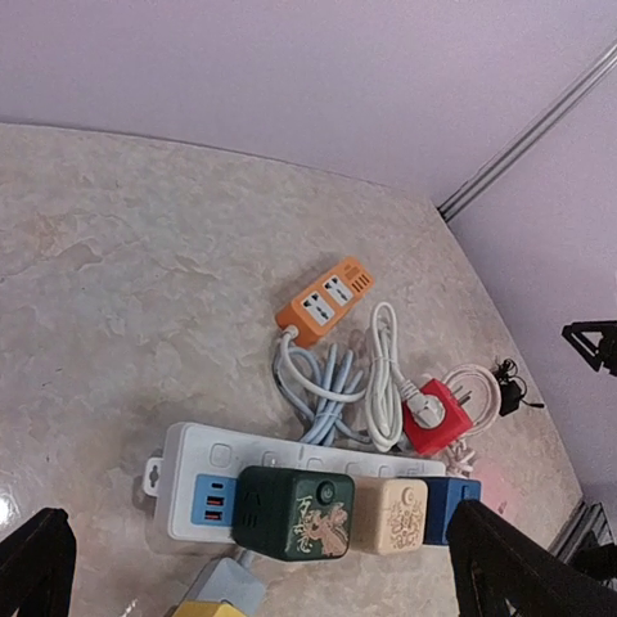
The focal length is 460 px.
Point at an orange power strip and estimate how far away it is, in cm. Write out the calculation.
Location: (321, 305)
Edge pixels: (310, 285), (341, 316)
Span in the image = sqrt((341 - 310)^2 + (316 - 285)^2) = 44 px
Real span ≈ 4.8 cm
Depth = focal length * real span / span in the image = 460 * 4.8 / 44 = 50.2 cm
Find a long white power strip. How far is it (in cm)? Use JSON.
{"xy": [193, 478], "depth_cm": 27.6}
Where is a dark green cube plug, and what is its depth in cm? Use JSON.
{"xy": [293, 513], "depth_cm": 24.3}
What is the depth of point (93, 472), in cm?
30.2
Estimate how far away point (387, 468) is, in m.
0.377
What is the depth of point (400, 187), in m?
0.850
